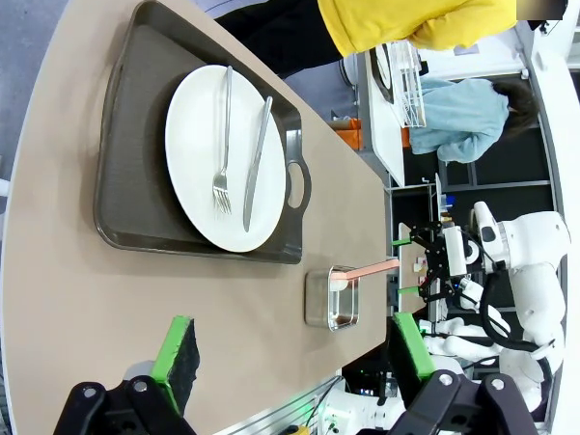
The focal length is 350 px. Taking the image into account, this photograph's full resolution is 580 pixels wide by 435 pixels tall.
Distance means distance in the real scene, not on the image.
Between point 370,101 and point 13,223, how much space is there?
4.256 feet

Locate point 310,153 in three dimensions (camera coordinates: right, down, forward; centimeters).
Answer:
(4.3, -13.5, 73.6)

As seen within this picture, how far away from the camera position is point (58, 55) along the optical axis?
10.14 inches

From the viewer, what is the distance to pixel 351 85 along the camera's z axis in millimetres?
3581

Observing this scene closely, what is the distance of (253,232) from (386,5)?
2.678 ft

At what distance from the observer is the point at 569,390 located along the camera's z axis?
2787mm

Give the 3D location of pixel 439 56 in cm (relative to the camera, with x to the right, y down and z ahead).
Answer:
(199.2, -215.9, 405.0)

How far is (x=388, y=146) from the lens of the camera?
4.870 ft

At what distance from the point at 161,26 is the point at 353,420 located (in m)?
1.12

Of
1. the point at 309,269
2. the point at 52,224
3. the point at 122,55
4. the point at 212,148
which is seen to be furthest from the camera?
the point at 309,269

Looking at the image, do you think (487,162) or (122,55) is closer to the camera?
(122,55)

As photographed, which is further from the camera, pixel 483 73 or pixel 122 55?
pixel 483 73

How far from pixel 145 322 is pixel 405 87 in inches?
74.48

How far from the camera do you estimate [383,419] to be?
3.041ft

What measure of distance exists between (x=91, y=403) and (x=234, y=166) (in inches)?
16.23

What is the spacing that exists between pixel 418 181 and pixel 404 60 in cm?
324.8

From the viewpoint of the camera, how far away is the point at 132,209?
1.101 ft

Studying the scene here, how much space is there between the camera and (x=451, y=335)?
7.041 feet

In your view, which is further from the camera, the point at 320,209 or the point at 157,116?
the point at 320,209

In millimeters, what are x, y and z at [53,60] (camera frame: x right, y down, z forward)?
(-223, -150, 254)

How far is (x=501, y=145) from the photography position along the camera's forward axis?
163.65 inches

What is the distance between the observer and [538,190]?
12.247 ft

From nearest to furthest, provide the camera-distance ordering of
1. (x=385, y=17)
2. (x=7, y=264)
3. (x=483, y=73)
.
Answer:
1. (x=7, y=264)
2. (x=385, y=17)
3. (x=483, y=73)
